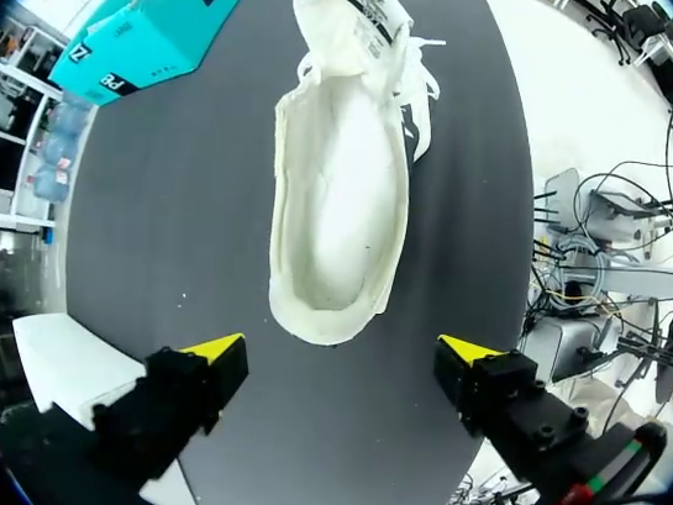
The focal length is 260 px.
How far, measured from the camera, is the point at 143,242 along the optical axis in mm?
253

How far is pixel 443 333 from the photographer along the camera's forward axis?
21.4 cm

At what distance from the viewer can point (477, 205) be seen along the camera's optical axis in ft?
0.697

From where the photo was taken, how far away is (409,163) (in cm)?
21.7

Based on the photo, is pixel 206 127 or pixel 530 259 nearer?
pixel 530 259

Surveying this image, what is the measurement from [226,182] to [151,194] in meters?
0.116

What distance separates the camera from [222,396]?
0.083 metres

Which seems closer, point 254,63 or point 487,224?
point 487,224

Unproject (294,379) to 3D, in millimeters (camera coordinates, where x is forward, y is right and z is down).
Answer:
(228, -41, 123)

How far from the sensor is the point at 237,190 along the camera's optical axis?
23.8cm

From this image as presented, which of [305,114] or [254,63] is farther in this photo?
[254,63]

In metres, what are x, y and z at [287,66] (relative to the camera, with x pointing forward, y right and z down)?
(0.237, -0.057, -0.212)

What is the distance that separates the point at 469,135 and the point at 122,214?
427mm

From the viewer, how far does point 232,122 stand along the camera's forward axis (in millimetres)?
241

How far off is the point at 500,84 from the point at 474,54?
0.165 feet

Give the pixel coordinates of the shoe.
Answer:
(338, 191)

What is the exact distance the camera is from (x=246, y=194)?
0.237m

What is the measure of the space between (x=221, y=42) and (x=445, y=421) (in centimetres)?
55.0
